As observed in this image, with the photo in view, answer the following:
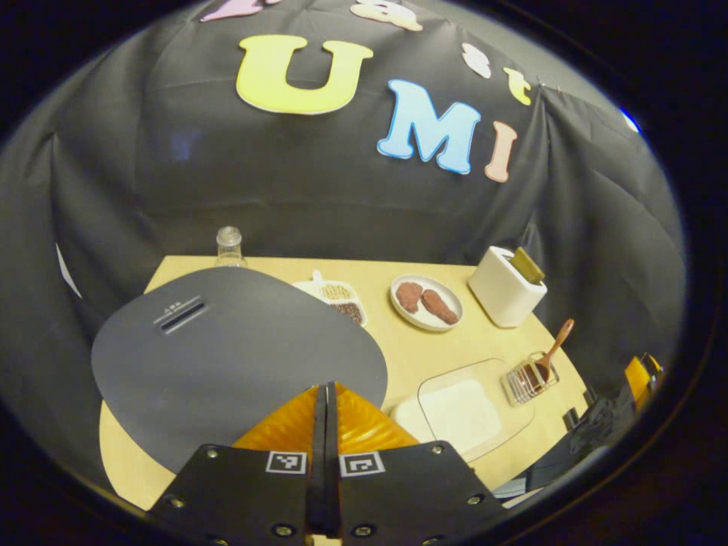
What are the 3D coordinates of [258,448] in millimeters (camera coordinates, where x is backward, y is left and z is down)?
(-68, 40, 84)

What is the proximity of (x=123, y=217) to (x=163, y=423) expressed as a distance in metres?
0.675

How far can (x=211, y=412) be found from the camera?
119 mm

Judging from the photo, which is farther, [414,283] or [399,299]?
[414,283]

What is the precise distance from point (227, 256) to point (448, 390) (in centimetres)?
50.8

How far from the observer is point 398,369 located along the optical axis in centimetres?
45.3

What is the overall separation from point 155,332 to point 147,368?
0.042 m

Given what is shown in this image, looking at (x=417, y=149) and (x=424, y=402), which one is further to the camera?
(x=417, y=149)

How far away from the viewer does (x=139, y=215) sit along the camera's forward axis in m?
0.428

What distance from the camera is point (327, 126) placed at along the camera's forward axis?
1.666 ft

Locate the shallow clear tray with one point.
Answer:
(462, 401)

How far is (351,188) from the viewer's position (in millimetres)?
640

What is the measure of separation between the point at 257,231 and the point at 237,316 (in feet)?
1.593

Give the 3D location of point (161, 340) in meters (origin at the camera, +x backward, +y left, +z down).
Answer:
(-0.146, 0.172, 0.067)

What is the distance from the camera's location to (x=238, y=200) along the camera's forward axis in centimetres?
54.1

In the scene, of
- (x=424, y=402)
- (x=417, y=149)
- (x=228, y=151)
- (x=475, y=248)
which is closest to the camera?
(x=424, y=402)

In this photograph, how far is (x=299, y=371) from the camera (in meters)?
0.174

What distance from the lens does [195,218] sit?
0.515 meters
